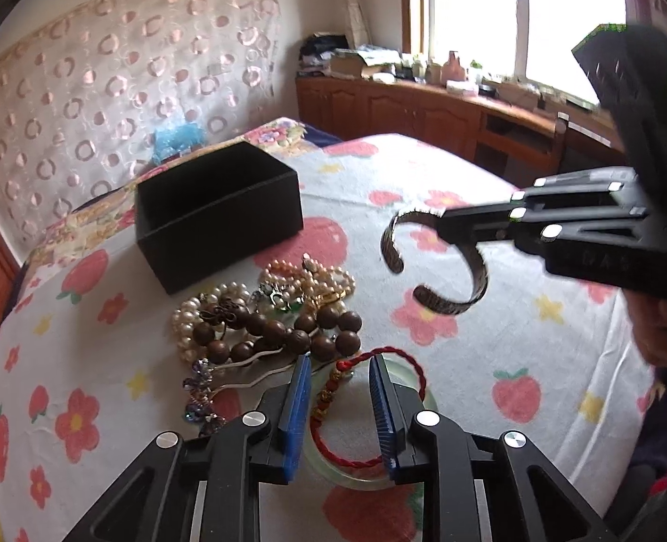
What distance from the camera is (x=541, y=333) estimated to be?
16.1 centimetres

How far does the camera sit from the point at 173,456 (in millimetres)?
54

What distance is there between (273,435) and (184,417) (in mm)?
99

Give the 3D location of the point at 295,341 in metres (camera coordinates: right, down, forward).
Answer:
(-0.020, 0.037, 0.149)

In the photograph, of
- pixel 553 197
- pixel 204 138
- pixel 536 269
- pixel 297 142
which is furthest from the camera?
pixel 204 138

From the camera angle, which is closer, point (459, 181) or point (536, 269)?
point (536, 269)

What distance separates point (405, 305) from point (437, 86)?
5.262 feet

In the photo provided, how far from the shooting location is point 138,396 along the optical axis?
0.461 feet

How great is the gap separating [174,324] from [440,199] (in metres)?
0.267

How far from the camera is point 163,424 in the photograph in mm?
129

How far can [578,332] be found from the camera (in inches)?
6.19

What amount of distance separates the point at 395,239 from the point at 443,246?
0.135 feet

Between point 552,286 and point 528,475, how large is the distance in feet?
0.665

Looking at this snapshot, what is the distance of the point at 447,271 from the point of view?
0.682 ft

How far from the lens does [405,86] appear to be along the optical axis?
1250 millimetres

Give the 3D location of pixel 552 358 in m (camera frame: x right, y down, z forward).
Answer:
(0.147, 0.056, 0.146)

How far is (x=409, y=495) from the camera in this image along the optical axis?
0.335 feet

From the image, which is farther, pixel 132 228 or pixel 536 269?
pixel 132 228

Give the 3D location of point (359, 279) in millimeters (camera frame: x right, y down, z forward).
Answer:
(18, 6, 205)

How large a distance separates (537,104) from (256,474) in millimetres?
1659

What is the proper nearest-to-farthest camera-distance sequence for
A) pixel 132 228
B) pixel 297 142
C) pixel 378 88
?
pixel 132 228
pixel 297 142
pixel 378 88

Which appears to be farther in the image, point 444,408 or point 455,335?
point 455,335

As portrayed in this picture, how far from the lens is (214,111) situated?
1.699 metres
